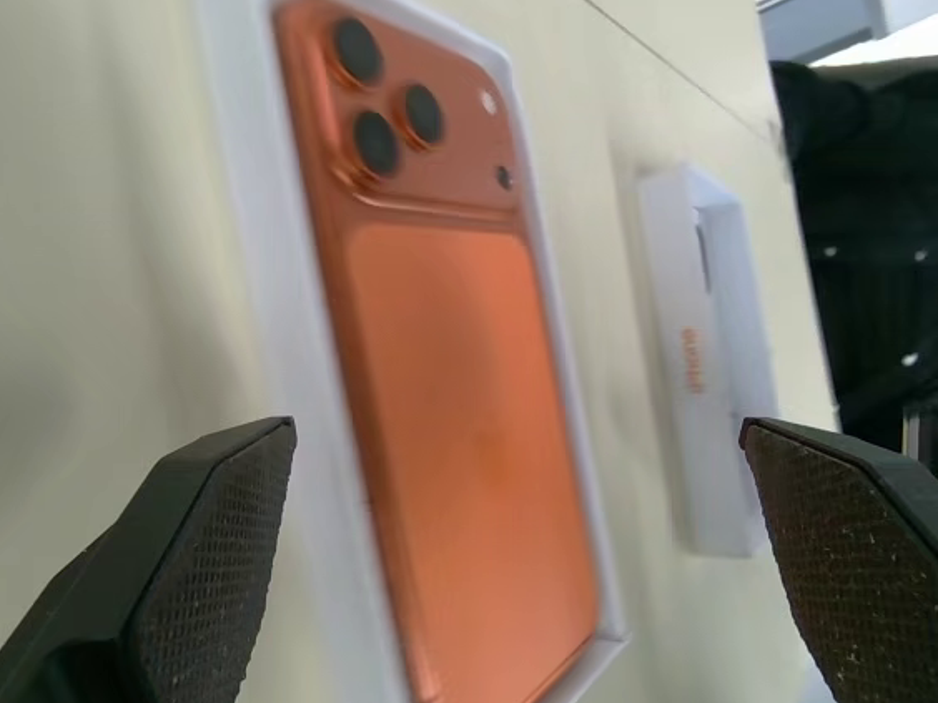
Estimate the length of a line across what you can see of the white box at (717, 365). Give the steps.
True size ≈ 18.2 cm
Edge pixels: (687, 167), (746, 555)
Size in the image = √((746 − 687)² + (555 − 167)²) = 392 px
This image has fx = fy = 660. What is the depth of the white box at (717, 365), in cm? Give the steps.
Depth = focal length × true size ÷ size in the image = 660 × 18.2 ÷ 392 = 30.6 cm
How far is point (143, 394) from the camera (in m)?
0.11
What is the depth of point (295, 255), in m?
0.12
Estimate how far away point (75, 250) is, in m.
0.10
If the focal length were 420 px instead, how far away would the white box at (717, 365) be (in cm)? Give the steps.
Depth = focal length × true size ÷ size in the image = 420 × 18.2 ÷ 392 = 19.5 cm
